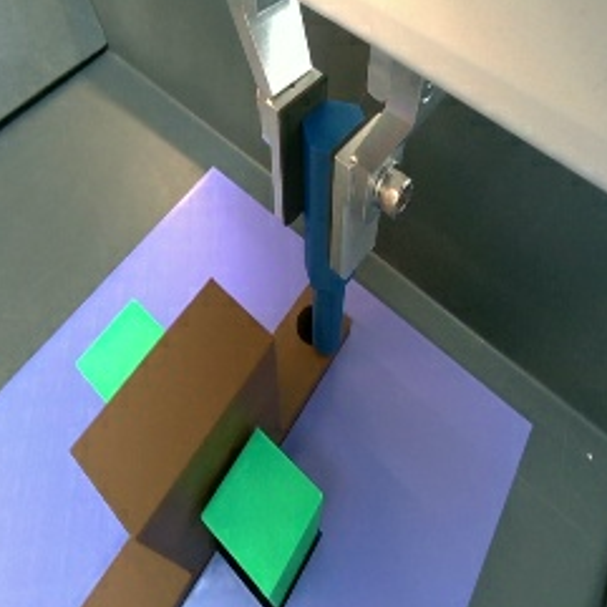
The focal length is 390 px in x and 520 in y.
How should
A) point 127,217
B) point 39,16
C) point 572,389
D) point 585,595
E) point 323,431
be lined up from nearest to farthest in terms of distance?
point 323,431
point 585,595
point 572,389
point 127,217
point 39,16

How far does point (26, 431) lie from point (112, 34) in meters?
0.339

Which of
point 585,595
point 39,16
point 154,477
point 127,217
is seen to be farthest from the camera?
point 39,16

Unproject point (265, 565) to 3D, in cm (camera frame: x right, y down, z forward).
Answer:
(-1.2, 6.3, 12.4)

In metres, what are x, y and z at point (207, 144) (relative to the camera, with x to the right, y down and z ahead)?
(-0.088, -0.110, 0.361)

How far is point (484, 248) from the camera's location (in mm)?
259

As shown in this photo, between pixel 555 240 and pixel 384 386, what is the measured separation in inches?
4.94

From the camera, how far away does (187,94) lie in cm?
37.1

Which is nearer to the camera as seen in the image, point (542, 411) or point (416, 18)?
point (416, 18)

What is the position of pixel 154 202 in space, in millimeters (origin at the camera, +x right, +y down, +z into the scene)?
(-126, -64, 331)

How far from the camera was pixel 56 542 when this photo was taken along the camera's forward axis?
17.5 centimetres

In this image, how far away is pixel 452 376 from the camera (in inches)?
8.35

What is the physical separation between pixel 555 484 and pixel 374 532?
0.141 metres

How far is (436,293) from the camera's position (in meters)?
0.293

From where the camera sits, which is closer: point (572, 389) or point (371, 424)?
point (371, 424)

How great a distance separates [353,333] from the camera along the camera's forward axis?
222 millimetres

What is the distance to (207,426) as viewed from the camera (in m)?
0.118

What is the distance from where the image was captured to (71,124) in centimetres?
36.9

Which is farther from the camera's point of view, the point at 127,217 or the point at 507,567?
the point at 127,217

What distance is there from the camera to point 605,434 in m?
0.256

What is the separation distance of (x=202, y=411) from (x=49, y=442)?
0.124 m

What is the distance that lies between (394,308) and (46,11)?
1.312ft
